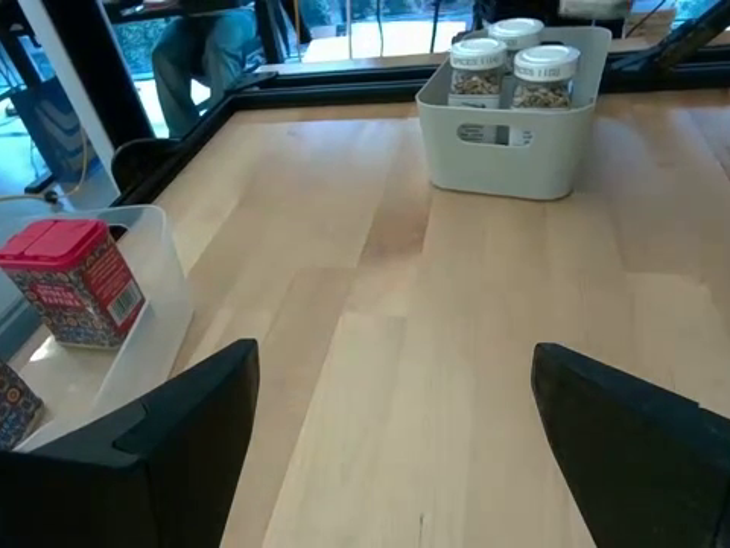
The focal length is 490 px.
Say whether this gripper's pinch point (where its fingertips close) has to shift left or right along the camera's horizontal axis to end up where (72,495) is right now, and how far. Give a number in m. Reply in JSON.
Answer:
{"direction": "left", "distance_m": 0.032}

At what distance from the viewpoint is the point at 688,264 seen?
342mm

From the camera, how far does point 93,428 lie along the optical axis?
6.4 cm

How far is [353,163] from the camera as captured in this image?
1.664 ft

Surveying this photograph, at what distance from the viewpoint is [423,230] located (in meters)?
0.406

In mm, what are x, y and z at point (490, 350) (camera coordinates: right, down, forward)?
(76, 47, 306)

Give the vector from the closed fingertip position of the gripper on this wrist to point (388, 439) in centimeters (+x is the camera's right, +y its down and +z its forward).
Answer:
(0.8, 7.0, 15.8)

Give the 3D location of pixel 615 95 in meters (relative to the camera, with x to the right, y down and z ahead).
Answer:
(0.272, -0.195, 0.552)

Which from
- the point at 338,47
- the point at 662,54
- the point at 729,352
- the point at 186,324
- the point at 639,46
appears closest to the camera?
the point at 729,352

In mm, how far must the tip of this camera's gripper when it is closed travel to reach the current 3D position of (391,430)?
175

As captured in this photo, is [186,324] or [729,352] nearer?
[729,352]

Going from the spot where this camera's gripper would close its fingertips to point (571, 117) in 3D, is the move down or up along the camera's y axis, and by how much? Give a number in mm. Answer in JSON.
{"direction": "up", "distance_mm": 132}

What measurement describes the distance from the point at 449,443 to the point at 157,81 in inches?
105.99

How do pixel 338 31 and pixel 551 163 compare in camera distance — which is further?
pixel 338 31

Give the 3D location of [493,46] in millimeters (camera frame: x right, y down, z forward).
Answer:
(99, -177, 390)

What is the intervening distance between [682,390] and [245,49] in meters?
2.606

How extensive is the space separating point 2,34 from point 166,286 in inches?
91.97

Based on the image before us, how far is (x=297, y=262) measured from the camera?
0.395 metres

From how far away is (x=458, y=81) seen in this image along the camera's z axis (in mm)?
407

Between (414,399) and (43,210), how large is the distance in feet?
9.209

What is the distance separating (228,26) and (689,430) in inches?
106.86

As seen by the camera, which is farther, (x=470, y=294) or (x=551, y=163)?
(x=551, y=163)

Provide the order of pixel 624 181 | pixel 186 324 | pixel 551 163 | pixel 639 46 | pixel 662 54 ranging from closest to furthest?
pixel 186 324
pixel 551 163
pixel 624 181
pixel 662 54
pixel 639 46

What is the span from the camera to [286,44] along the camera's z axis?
2.585 metres

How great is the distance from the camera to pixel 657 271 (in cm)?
34.0

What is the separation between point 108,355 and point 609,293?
347 mm

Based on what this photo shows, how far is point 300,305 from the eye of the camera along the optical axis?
357 mm
